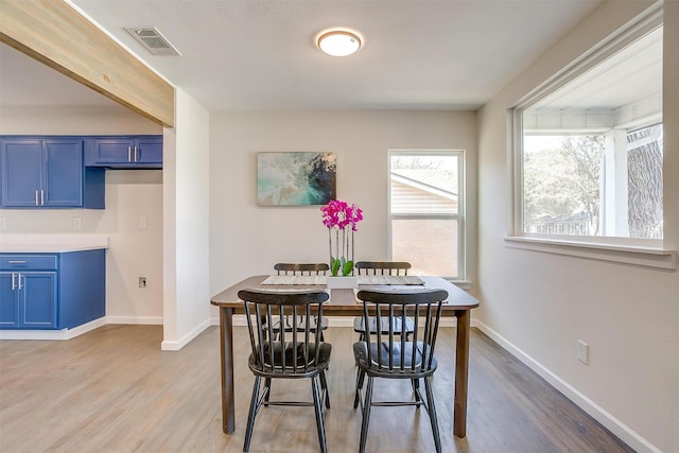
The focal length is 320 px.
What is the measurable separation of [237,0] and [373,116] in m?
2.06

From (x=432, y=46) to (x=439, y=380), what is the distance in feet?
7.99

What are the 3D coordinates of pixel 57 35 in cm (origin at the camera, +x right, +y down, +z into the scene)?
(-157, -107, 179)

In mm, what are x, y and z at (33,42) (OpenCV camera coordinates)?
(-1564, -938, 1641)

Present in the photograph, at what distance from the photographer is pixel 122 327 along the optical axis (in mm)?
3561

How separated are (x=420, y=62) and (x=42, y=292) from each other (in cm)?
405

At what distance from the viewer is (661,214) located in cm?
162

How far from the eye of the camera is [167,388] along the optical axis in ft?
7.40

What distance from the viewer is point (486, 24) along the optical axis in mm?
2039

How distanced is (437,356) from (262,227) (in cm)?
223

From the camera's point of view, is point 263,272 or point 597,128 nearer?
point 597,128

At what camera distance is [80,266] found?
3314 mm

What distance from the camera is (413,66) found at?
2.59m

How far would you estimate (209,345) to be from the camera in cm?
306

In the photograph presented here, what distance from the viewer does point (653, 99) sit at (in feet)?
5.62

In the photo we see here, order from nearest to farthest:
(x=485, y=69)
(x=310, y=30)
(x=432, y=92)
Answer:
(x=310, y=30)
(x=485, y=69)
(x=432, y=92)

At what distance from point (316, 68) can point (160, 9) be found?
1.13m

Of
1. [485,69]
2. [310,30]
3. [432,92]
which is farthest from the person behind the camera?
[432,92]

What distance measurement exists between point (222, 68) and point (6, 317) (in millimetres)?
3198

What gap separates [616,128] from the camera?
198cm

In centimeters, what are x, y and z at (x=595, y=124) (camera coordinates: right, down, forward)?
(173, -69, 217)

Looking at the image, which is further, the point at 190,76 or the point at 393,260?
the point at 393,260

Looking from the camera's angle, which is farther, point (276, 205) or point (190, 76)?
point (276, 205)
